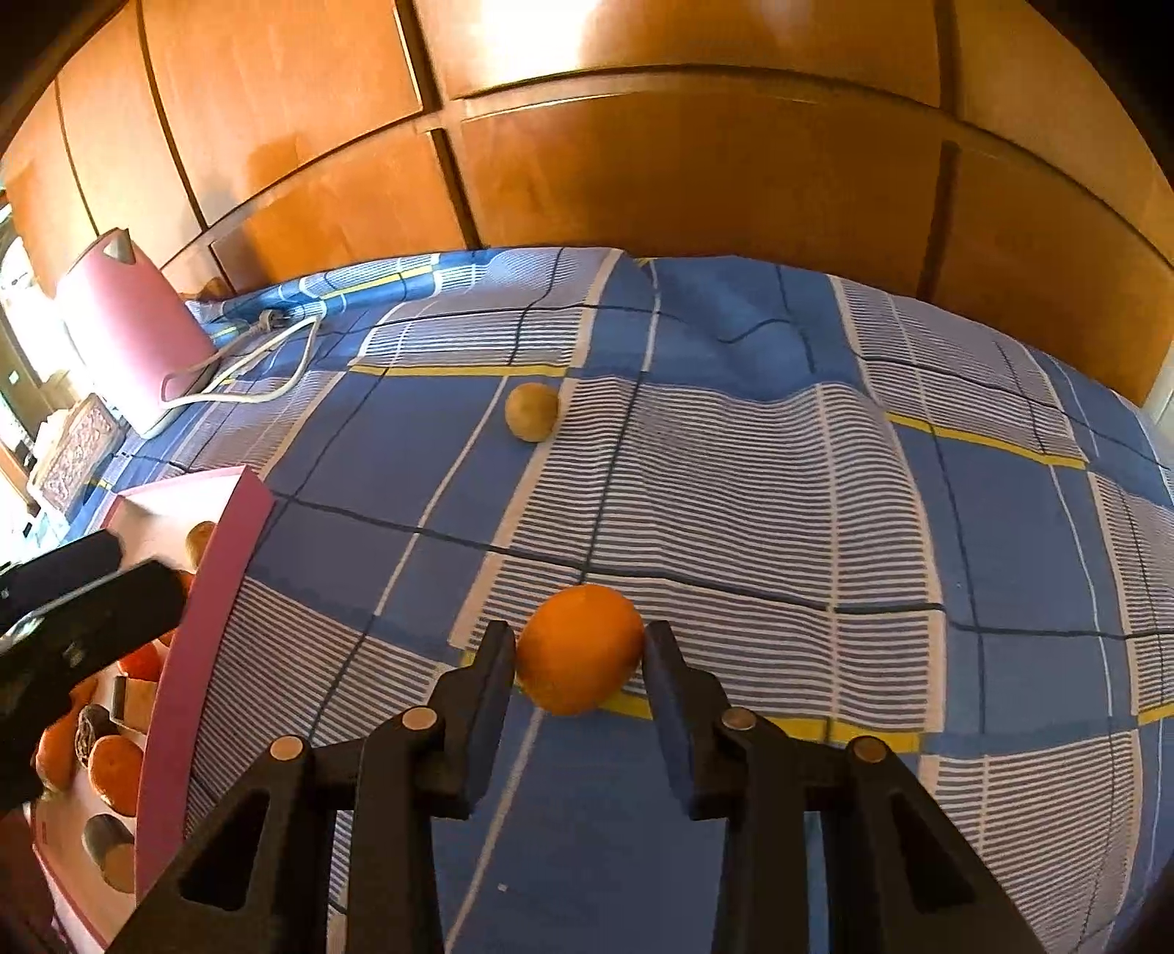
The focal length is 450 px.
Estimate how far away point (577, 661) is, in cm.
11.3
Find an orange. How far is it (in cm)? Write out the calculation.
Position in the image: (580, 648)
Opposite edges: (531, 616), (626, 683)
Size in the image = √((626 − 531)² + (683 − 616)²) = 116 px
Physical size ≈ 3.2 cm
Distance = focal length × physical size ÷ size in the image = 450 × 3.2 ÷ 116 = 12.4 cm
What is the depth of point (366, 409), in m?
0.253
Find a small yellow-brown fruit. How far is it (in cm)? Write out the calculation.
Position in the image: (530, 412)
Opposite edges: (530, 442), (533, 382)
Size in the image = √((533 − 530)² + (442 − 382)²) = 60 px
Physical size ≈ 2.8 cm
Distance = focal length × physical size ÷ size in the image = 450 × 2.8 ÷ 60 = 21.0 cm
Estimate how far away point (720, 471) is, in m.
0.181
